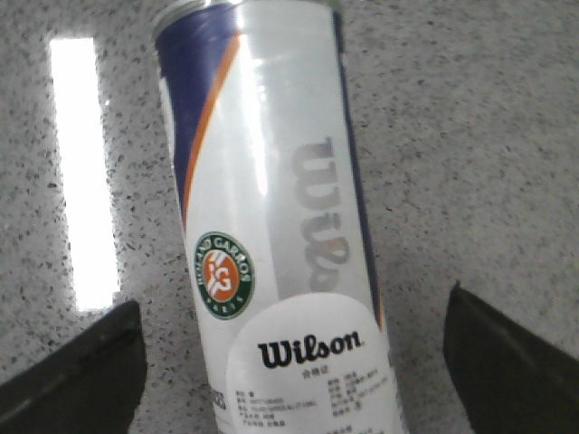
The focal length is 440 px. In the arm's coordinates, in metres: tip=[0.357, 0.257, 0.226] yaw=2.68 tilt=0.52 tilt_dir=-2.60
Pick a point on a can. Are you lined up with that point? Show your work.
Can: pixel (288, 306)
Spot straight below the gripper: (269, 311)
Gap right in the image: about 0.006 m
Gap up in the image: about 0.002 m
Image right, in the arm's axes = (cos(yaw), sin(yaw)) = (cos(2.68), sin(2.68)) = (-0.895, 0.445)
Image up, in the arm's axes = (-sin(yaw), cos(yaw)) = (-0.445, -0.895)
Move = gap right * image right + gap up * image up = 0.006 * (-0.895, 0.445) + 0.002 * (-0.445, -0.895) = (-0.006, 0.001) m
Goal = tip + move = (0.357, 0.257) + (-0.006, 0.001) = (0.351, 0.258) m
Length of the move = sqrt((-0.006)^2 + 0.001^2) = 0.006 m
Lined up (within 0.02 m)? 0.006 < 0.02, so yes
